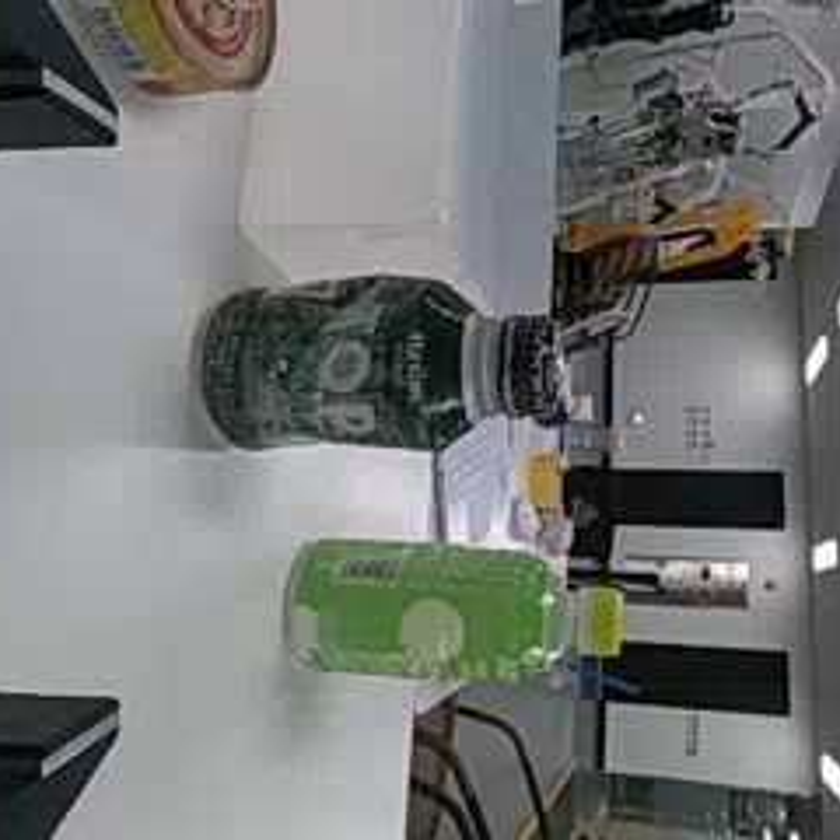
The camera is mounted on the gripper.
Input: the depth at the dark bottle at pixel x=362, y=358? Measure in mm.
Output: 269 mm
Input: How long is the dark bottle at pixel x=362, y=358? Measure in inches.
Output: 5.4 in
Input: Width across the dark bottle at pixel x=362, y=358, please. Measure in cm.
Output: 6.3 cm
